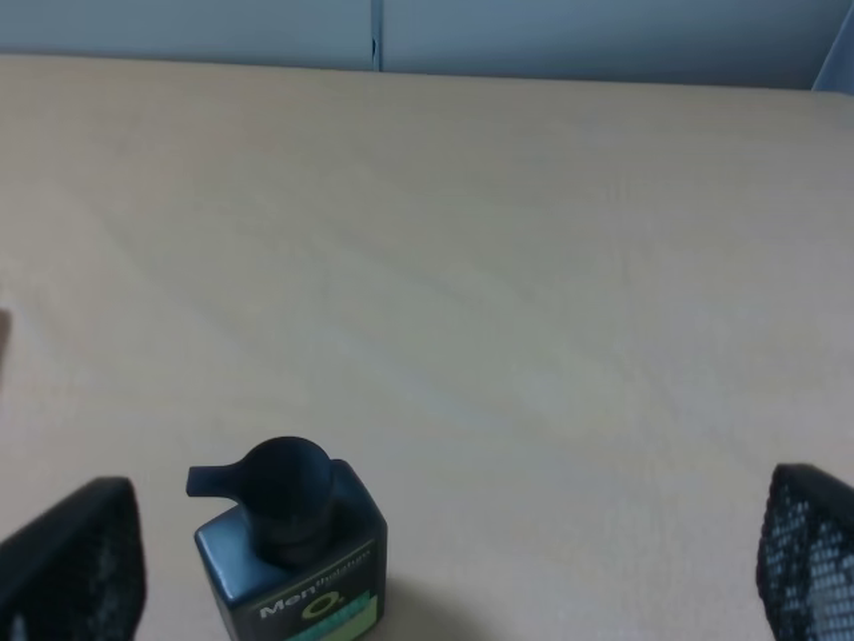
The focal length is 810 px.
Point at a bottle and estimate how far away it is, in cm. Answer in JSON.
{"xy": [291, 557], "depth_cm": 28.2}
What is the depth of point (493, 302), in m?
0.513
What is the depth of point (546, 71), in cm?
72.7
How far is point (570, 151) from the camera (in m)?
0.628
